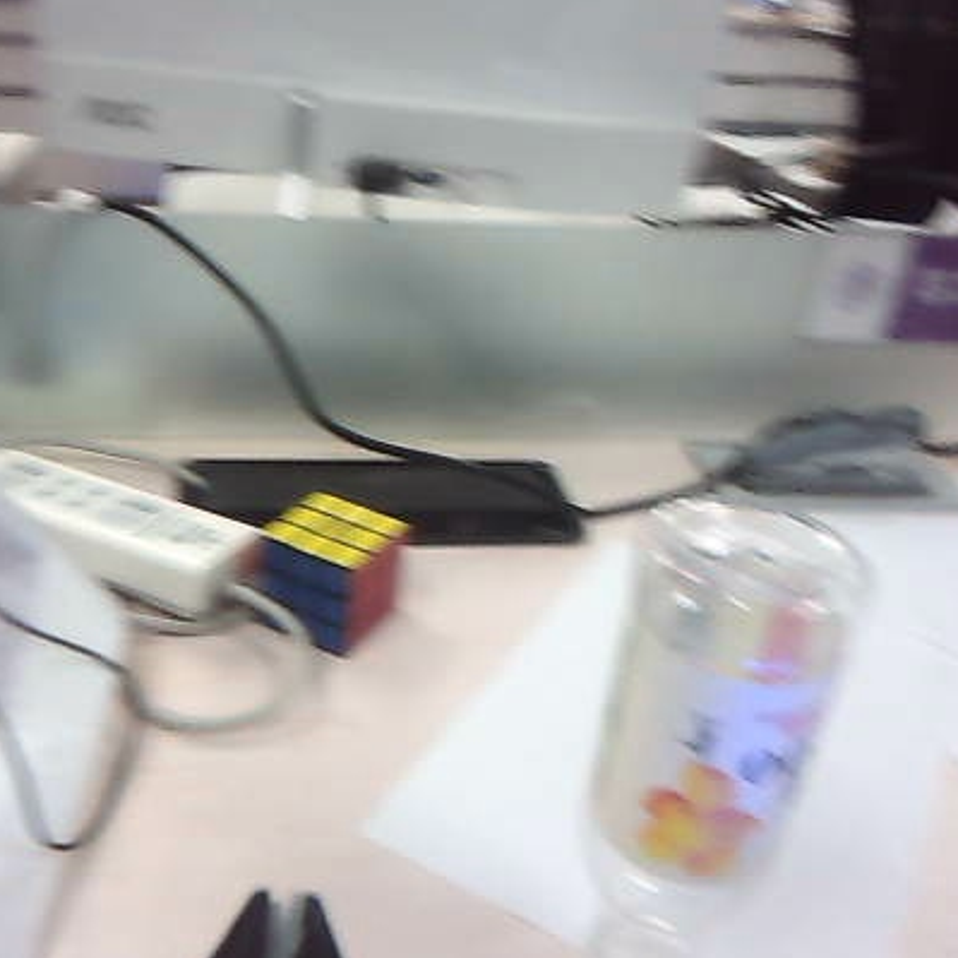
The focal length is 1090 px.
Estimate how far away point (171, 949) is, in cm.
41.1
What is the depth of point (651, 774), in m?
0.33
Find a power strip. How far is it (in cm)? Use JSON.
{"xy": [118, 527], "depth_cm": 59.0}
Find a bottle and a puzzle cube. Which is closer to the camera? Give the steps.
Bottle: pixel (711, 738), depth ≈ 31.3 cm
Puzzle cube: pixel (334, 567), depth ≈ 54.8 cm
Comparison: 31.3 < 54.8
Closer to the camera: bottle
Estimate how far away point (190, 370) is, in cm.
76.2
